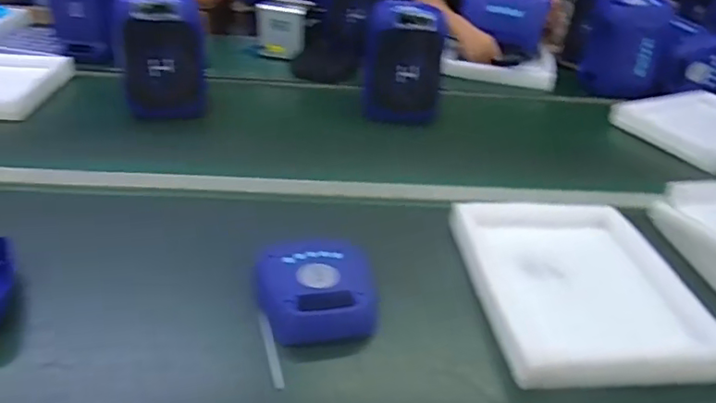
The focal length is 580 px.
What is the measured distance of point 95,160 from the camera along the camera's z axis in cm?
137.0

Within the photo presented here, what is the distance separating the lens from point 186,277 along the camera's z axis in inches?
33.56

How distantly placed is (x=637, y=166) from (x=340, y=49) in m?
0.81

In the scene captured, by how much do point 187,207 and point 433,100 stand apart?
665 mm

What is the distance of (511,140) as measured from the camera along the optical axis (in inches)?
61.35

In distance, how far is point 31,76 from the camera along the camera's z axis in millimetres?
1248

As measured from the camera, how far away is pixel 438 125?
153.9 centimetres

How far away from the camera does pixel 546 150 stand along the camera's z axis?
1.55 meters

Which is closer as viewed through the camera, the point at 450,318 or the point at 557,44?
the point at 450,318

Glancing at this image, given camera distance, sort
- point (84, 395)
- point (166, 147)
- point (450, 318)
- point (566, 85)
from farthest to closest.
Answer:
point (566, 85) → point (166, 147) → point (450, 318) → point (84, 395)

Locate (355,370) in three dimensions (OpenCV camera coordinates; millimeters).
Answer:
(-3, 203, 696)

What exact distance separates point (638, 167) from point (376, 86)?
652 millimetres

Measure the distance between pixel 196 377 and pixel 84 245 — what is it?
273 mm

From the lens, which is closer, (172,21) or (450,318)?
(450,318)

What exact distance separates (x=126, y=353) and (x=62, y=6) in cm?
106.5

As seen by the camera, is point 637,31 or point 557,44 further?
point 557,44

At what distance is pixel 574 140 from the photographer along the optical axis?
148.5 centimetres

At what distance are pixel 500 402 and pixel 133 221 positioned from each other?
1.850 ft

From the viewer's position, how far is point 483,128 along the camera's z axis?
5.062 ft

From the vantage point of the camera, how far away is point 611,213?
967 millimetres

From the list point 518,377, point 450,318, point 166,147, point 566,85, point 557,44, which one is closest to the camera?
point 518,377

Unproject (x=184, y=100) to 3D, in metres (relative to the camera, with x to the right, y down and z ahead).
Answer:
(-0.394, -0.230, 1.314)

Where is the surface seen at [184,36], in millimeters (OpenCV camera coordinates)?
(-366, -348, 1220)
